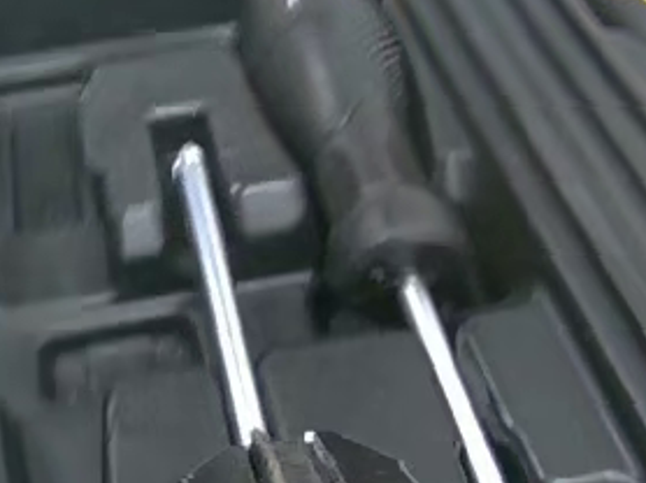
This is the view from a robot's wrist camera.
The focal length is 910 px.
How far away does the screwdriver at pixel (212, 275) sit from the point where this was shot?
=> 5.3 inches
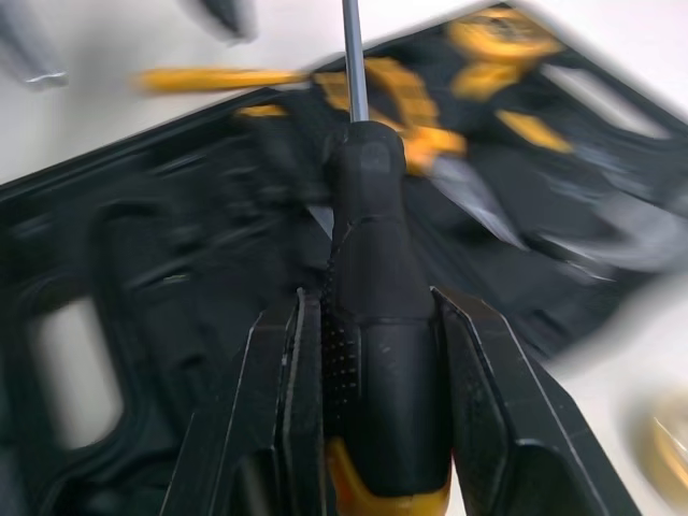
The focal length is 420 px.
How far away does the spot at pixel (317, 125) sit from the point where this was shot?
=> 9.9 inches
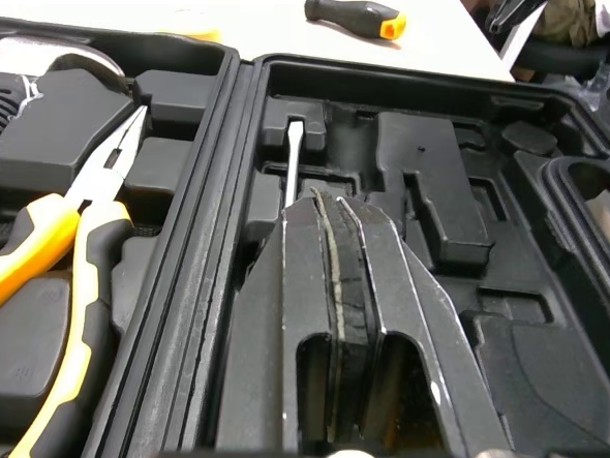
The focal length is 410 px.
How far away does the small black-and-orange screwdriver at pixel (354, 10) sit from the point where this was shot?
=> 14.1 inches
